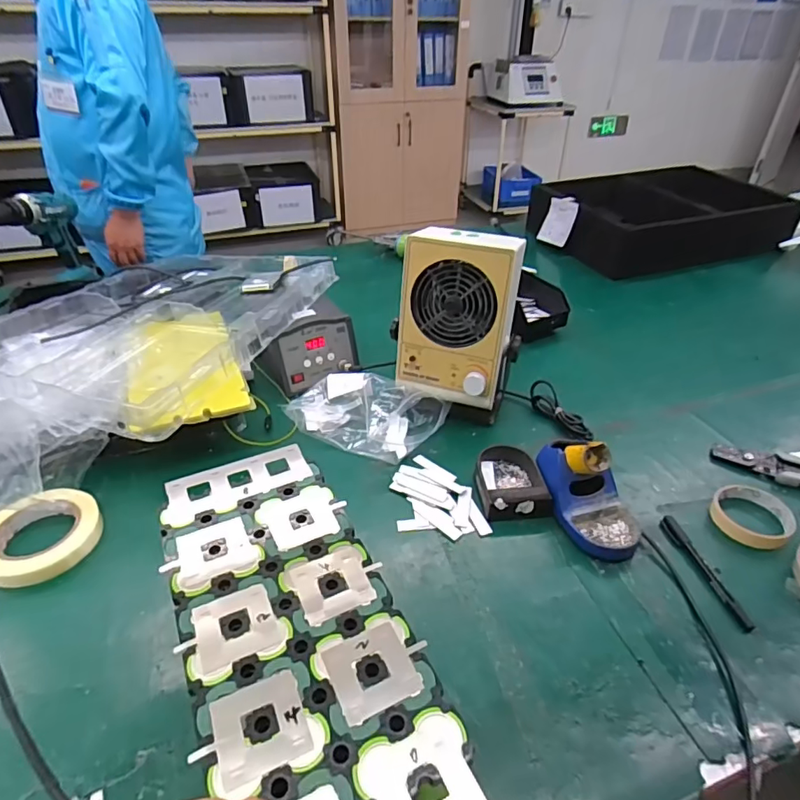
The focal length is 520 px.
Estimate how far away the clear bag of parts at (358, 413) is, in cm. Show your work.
Edge pixels: (285, 413), (449, 407)
Physical span across the line of sight ~ 23.1 cm
Span in the image = sqrt((449 - 285)**2 + (413 - 407)**2) = 164 px
Distance = focal length * physical span / span in the image = 520 * 23.1 / 164 = 73.2 cm
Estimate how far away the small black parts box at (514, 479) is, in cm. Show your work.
Edge pixels: (475, 487), (547, 487)
Physical span across the line of sight ~ 8.8 cm
Span in the image = 547 - 475 = 72 px
Distance = focal length * physical span / span in the image = 520 * 8.8 / 72 = 63.6 cm
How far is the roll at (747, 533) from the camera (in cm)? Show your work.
Edge pixels: (710, 501), (795, 533)
Physical span across the line of sight ~ 10.6 cm
Span in the image = sqrt((795 - 710)**2 + (533 - 501)**2) = 91 px
Distance = focal length * physical span / span in the image = 520 * 10.6 / 91 = 60.6 cm
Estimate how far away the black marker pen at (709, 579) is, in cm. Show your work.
Edge pixels: (662, 517), (751, 632)
Physical span across the line of sight ~ 15.5 cm
Span in the image = sqrt((751 - 662)**2 + (632 - 517)**2) = 145 px
Distance = focal length * physical span / span in the image = 520 * 15.5 / 145 = 55.6 cm
